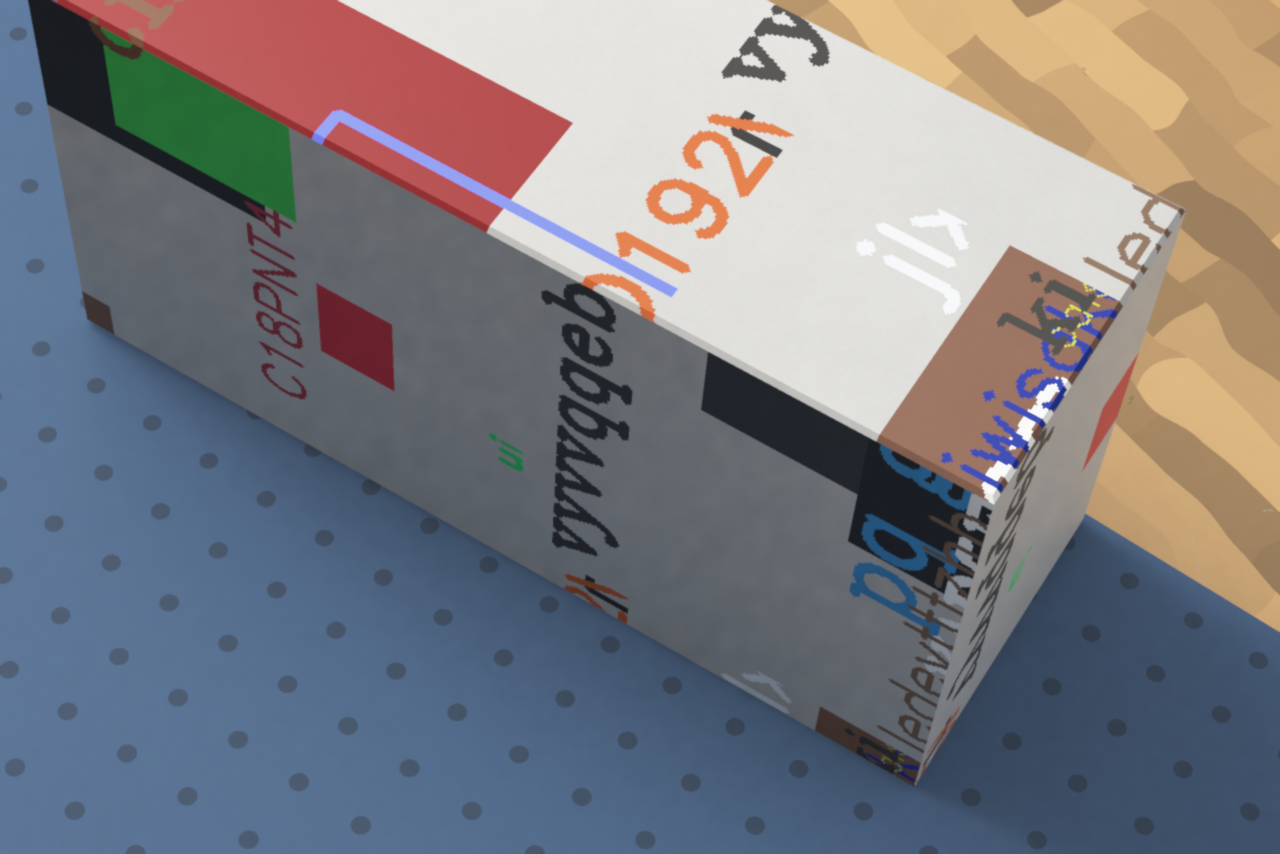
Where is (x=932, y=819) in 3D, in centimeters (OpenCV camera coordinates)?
(4.8, 6.5, 50.5)

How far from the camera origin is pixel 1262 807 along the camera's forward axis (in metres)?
0.509

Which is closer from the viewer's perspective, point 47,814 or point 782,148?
point 782,148

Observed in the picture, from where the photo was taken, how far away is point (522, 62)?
18.40 inches

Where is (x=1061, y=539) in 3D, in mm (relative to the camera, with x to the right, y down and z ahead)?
(72, 19, 522)

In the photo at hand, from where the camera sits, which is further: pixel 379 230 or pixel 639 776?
pixel 639 776

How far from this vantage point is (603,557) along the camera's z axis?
1.663ft

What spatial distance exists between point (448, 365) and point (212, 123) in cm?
5.4

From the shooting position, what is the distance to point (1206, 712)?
1.698 feet

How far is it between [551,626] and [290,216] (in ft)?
0.289

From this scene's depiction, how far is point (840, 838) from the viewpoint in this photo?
0.502 meters

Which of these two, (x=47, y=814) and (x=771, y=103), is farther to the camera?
(x=47, y=814)

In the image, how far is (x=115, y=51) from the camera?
47.1 centimetres

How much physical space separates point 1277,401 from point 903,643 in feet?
0.379

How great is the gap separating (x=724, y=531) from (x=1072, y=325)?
6.7cm

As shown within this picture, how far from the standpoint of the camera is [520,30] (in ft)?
1.544

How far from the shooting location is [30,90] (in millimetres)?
577
